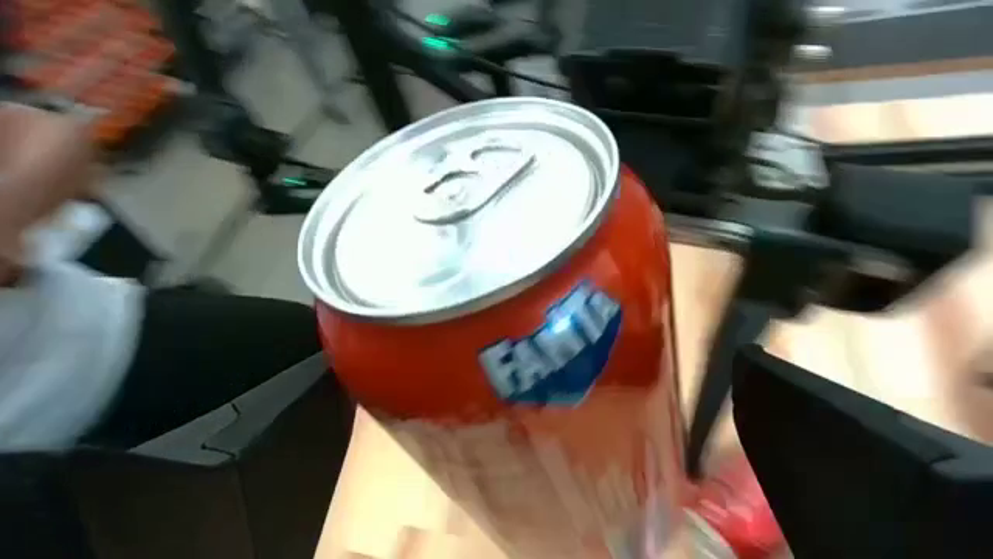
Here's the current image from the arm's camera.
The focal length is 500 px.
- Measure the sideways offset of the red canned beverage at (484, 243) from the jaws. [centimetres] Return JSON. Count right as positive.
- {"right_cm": -1.3}
